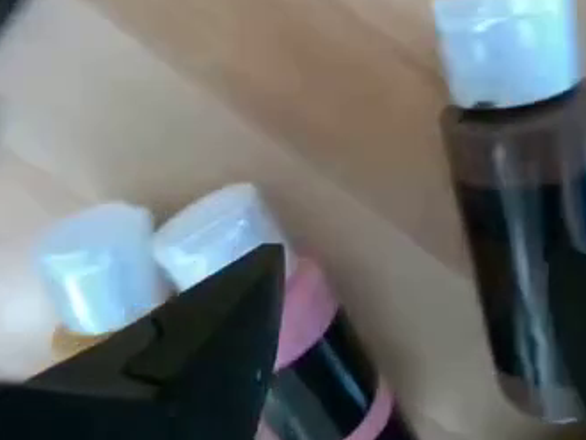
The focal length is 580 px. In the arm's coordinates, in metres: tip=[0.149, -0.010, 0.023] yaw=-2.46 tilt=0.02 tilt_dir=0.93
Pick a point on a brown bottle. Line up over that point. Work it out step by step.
Brown bottle: at (524, 204)
Where the gripper would land: (409, 188)
Offset right in the image ≈ 0.022 m
Offset up in the image ≈ 0.009 m, ignoring height (the point only appears below the landing spot because of the viewpoint)
Image right, in the arm's axes = (cos(yaw), sin(yaw)) = (cos(-2.46), sin(-2.46)) = (-0.777, -0.630)
Image up, in the arm's axes = (-sin(yaw), cos(yaw)) = (0.630, -0.777)
Move = offset right × image right + offset up × image up = 0.022 × (-0.777, -0.630) + 0.009 × (0.630, -0.777) = (-0.011, -0.021) m
New position = tip + move = (0.149, -0.010) + (-0.011, -0.021) = (0.138, -0.031) m
Distance to move = √((-0.011)² + (-0.021)²) = 0.024 m
Lined up already (within 0.02 m)? 0.024 ≥ 0.02, so no
